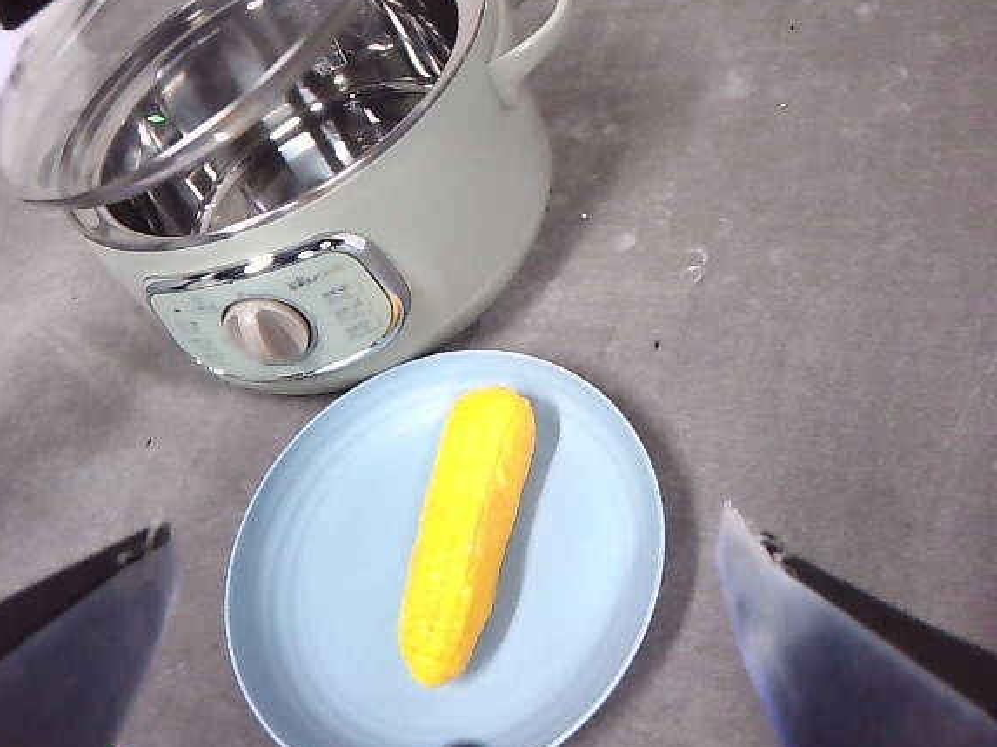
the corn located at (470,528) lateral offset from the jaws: Right by 0.007 m.
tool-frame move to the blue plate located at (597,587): Right by 0.059 m, down by 0.119 m, forward by 0.156 m.
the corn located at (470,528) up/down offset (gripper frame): Down by 0.096 m.
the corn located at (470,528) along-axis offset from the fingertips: 0.164 m.
